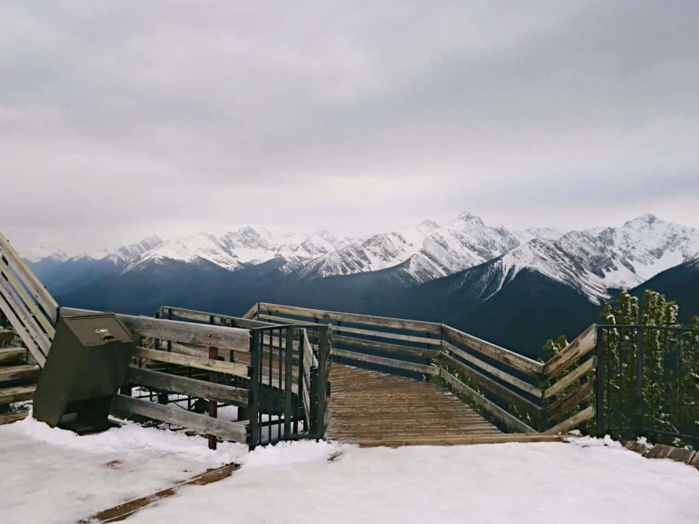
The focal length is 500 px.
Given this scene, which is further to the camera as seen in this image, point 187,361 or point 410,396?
point 410,396

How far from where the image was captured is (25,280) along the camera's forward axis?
790 centimetres

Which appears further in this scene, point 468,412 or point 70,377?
point 468,412

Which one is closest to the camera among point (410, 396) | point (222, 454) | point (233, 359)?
point (222, 454)

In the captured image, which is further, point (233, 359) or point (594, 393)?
point (233, 359)

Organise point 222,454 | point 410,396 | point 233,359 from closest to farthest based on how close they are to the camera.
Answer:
1. point 222,454
2. point 233,359
3. point 410,396

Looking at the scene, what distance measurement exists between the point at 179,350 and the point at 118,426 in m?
2.16

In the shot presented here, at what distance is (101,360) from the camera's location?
624 centimetres

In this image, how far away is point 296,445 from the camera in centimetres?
584

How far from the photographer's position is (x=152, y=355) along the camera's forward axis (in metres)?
6.40

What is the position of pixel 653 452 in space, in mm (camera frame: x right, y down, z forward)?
(3523, 2214, 5734)

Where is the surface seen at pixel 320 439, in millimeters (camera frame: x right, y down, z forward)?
(-353, 2156, 6085)

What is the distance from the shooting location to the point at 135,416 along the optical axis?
23.8ft

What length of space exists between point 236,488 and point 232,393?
1.27 m

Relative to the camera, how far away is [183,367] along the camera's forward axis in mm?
8676

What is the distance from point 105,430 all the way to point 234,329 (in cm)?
227

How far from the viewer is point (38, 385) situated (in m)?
6.49

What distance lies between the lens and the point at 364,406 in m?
8.25

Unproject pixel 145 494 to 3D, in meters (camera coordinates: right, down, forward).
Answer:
(-1.84, 2.10, 4.54)

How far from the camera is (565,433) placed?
21.5 ft

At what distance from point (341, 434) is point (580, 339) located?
3336 millimetres

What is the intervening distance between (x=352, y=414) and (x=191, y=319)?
23.7 ft

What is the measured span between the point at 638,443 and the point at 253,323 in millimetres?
6387
